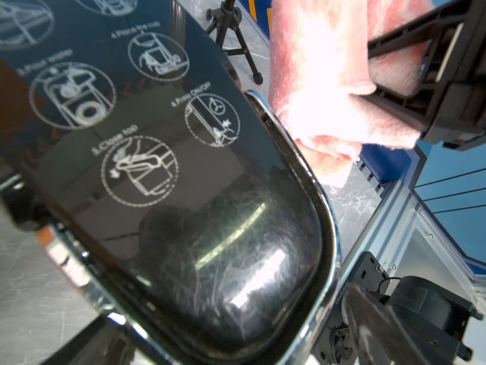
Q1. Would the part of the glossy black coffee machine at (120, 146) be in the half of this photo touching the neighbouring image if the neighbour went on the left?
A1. Yes

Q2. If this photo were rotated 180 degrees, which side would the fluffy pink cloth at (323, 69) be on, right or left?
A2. Left

